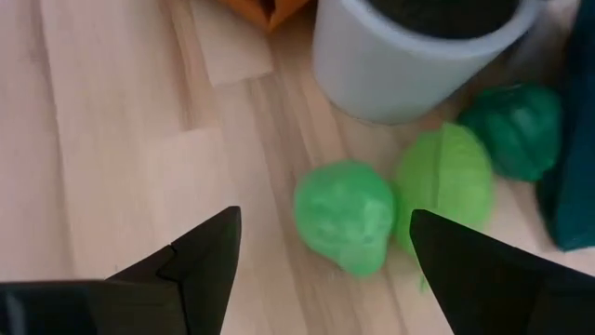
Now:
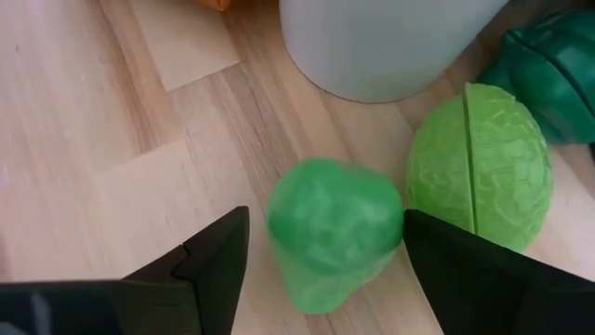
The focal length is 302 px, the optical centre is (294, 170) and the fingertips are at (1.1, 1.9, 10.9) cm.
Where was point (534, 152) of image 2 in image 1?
[481, 179]
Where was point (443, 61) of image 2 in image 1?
[432, 101]
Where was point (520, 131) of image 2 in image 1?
[473, 163]
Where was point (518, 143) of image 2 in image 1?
[470, 171]
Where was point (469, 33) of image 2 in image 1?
[454, 82]
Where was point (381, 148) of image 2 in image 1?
[374, 160]
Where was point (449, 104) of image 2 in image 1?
[427, 135]
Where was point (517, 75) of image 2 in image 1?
[484, 122]
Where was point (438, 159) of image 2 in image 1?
[413, 174]
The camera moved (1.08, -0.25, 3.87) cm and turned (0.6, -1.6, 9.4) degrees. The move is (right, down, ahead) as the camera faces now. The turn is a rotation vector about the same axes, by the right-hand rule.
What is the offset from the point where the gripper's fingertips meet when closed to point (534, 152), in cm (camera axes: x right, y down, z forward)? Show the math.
Match in image 1: (481, 179)
Lens distortion: small
Without the rotation = (481, 179) rotated by (-0.6, 1.6, -9.4) degrees = (492, 150)
Shift in x = 492 - 534 = -42 px
Pixels from centre = 492 - 294 = 198 px
Depth = (focal length * move right - pixels from centre * move ahead) / shift = (302 * 1.08 - 198 * 3.87) / (-42) = (326.16 - 766.26) / (-42) = -440.1 / (-42) = 10.5 cm
Right of the camera ~ 8.5 cm
Down from the camera ~ -0.6 cm
From the fingertips = (right, down, depth) - fingertips = (8.5, -0.6, 10.5) - (1.1, 1.9, 10.9) = (7.4, -2.5, -0.4) cm
Between the fingers? no
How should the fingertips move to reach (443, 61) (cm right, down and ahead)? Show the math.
Match in image 1: (432, 101)
Lens distortion: small
Without the rotation = (432, 101) rotated by (-0.6, 1.6, -9.4) degrees = (429, 81)
Shift in y = 81 - 61 = 20 px
Pixels from centre = 81 - 170 = -89 px
Depth = (focal length * move down - pixels from centre * move ahead) / shift = (302 * (-0.25) - (-89) * 3.87) / 20 = (-75.5 - (-344.43)) / 20 = 268.93 / 20 = 13.4 cm
Right of the camera = (x - centre x) * depth / focal length = (443 - 294) * 13.4 / 302 = 6.6 cm
Down from the camera = (y - centre y) * depth / focal length = (61 - 170) * 13.4 / 302 = -4.8 cm
From the fingertips = (right, down, depth) - fingertips = (6.6, -4.8, 13.4) - (1.1, 1.9, 10.9) = (5.5, -6.7, 2.5) cm
Between the fingers? no
